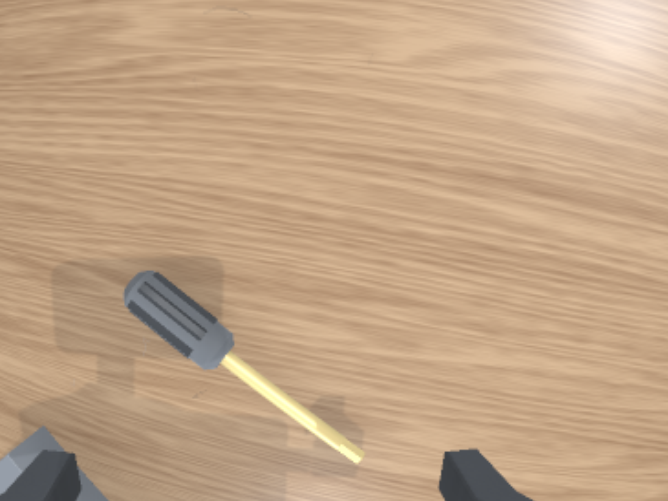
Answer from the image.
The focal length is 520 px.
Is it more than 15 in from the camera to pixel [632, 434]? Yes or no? no
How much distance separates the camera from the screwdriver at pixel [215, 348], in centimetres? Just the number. 17.3
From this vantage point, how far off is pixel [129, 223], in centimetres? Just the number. 18.6
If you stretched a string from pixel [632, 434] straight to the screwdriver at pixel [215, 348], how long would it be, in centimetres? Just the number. 16.5
